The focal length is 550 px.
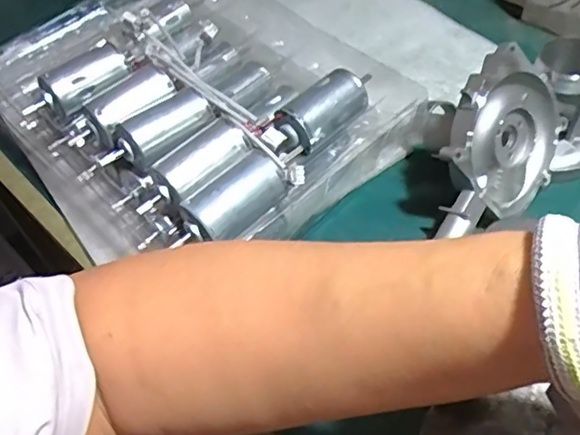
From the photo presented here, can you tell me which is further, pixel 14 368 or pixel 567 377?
pixel 14 368

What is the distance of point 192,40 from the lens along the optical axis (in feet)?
1.812

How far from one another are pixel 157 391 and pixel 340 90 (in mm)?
286

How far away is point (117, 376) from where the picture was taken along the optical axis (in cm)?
22.1

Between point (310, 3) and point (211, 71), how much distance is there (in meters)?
0.184

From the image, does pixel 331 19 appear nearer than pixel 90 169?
No

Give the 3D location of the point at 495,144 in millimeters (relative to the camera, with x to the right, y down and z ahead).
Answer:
(156, -55, 419)

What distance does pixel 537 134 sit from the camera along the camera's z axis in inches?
17.27

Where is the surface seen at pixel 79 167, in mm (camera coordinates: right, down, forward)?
(-184, -44, 481)

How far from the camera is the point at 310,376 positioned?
0.191 metres

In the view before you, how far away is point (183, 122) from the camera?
0.433 metres

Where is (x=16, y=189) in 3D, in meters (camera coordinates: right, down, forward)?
(-0.256, -0.026, 0.517)

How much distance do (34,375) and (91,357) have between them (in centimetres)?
2.3

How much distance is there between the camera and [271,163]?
1.273 feet

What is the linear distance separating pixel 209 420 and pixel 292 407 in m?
0.037

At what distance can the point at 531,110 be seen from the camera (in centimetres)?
43.5

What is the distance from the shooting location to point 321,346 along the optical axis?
18.6 cm

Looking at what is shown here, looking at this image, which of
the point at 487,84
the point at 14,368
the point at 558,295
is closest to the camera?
the point at 558,295

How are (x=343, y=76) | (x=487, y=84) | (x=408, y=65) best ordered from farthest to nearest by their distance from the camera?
(x=408, y=65) > (x=343, y=76) > (x=487, y=84)

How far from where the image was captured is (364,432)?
1.144 ft

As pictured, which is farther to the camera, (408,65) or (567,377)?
(408,65)

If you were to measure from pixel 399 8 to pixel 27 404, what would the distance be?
1.899ft

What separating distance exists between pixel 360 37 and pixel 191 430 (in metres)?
0.463
